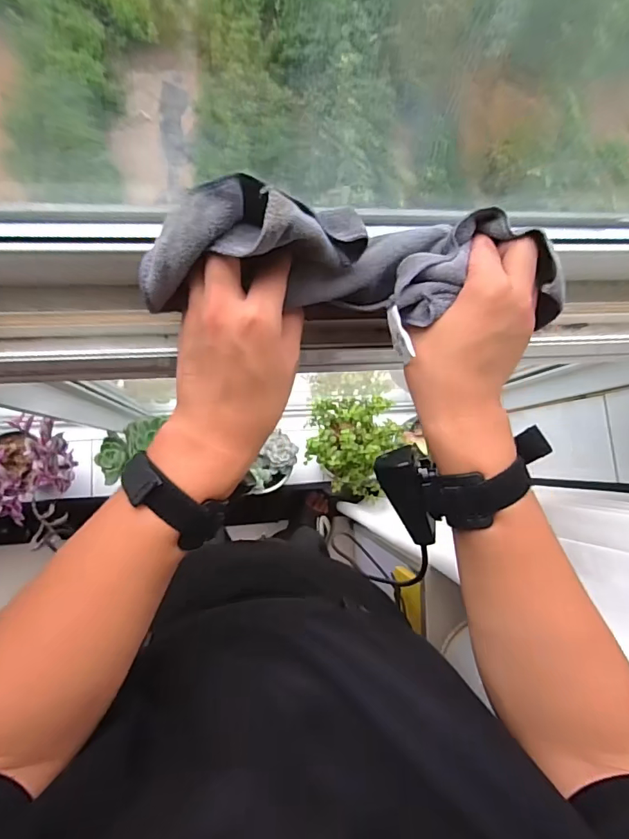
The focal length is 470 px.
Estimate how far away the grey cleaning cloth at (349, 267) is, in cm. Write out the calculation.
Edge pixels: (148, 251), (563, 307)
Actual size ≈ 26.8 cm
Size in the image = √((563 - 148)² + (307 - 251)²) = 419 px
Distance = focal length × actual size / size in the image = 470 × 26.8 / 419 = 30.1 cm
